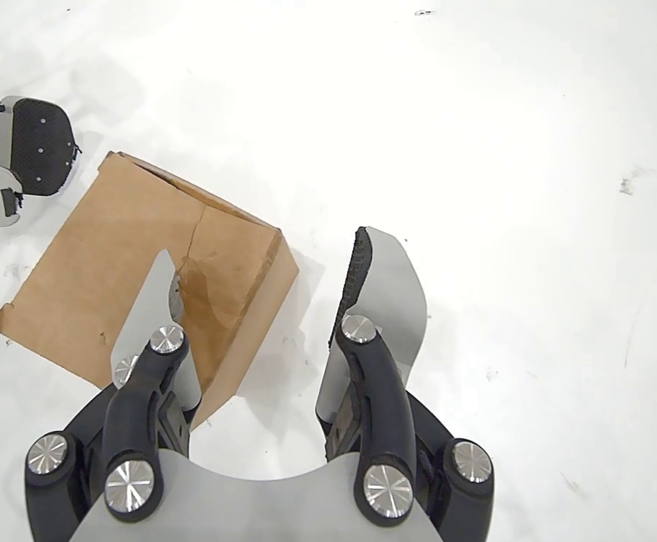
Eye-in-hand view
Operator: i need the depth for the spot at column 645, row 259
Robot: About 19.4 cm
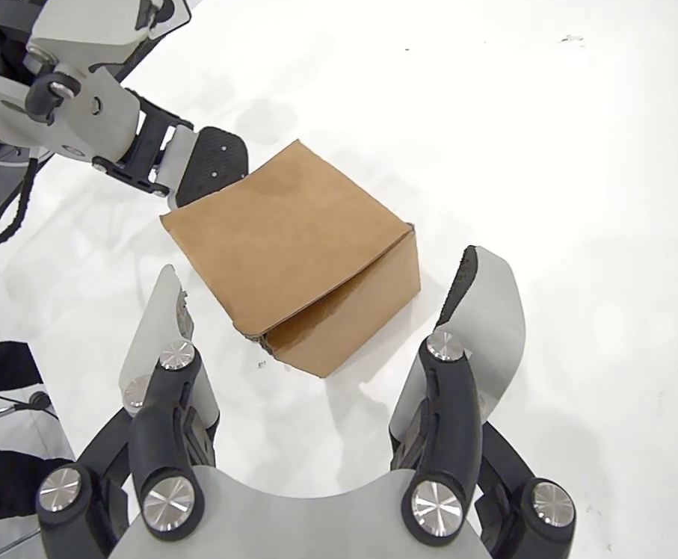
Operator: i need the depth for the spot at column 240, row 212
Robot: About 15.2 cm
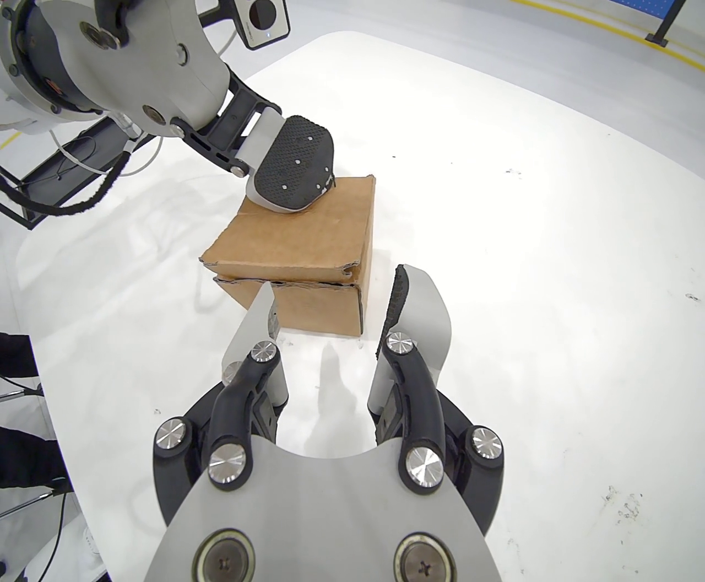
Operator: i need the depth for the spot at column 126, row 332
Robot: About 22.7 cm
